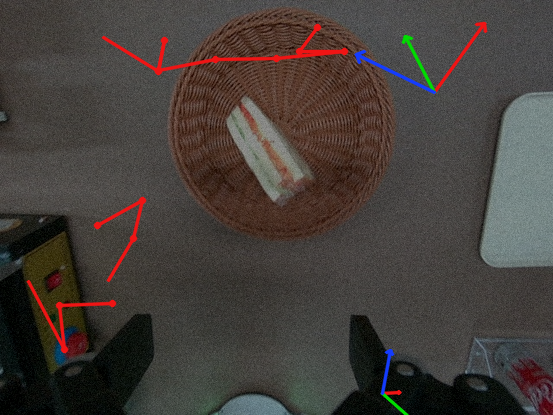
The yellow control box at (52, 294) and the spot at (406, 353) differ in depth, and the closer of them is the yellow control box at (52, 294).
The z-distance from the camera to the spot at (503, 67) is 451 millimetres.
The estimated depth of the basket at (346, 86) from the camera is 454 millimetres.
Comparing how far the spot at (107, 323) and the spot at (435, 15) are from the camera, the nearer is the spot at (435, 15).
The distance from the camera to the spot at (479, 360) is 602 millimetres.
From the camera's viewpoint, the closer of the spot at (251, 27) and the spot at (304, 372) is the spot at (251, 27).
